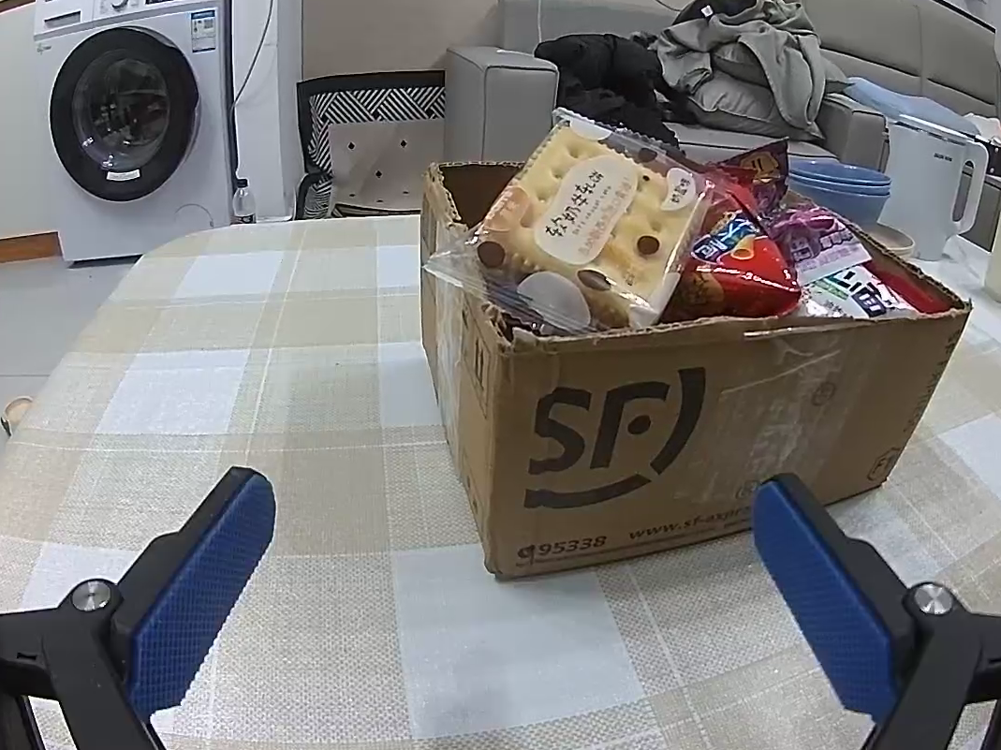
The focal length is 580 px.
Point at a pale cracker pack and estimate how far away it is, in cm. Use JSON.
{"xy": [590, 226], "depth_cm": 21.8}
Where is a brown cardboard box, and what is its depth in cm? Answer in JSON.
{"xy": [679, 431], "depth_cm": 21.4}
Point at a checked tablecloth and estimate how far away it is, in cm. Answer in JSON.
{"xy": [269, 395], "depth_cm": 36.5}
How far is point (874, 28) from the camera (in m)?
2.62
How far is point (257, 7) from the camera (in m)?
1.74
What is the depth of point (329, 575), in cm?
24.6
